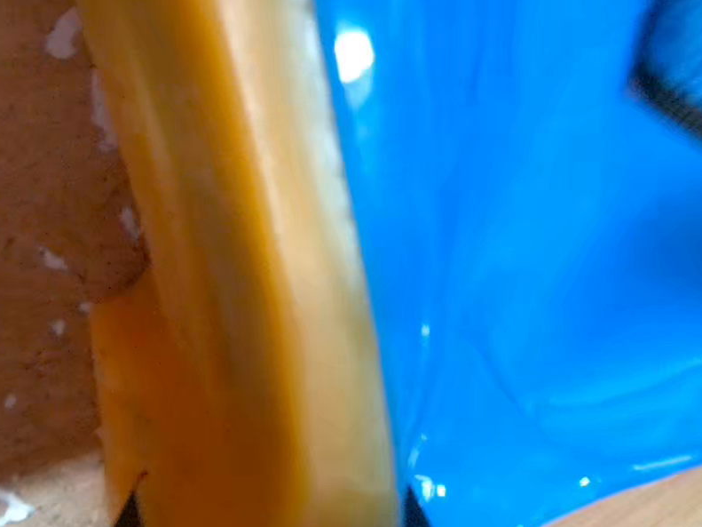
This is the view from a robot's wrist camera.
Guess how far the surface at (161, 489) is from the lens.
8.0 cm, roughly.
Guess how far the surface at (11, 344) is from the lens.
10.7 cm, roughly.
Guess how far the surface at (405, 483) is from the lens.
9.3 cm, roughly.
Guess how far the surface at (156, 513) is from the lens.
7.8 cm, roughly.
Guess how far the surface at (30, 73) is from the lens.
9.6 cm, roughly.
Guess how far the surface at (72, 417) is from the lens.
11.7 cm, roughly.
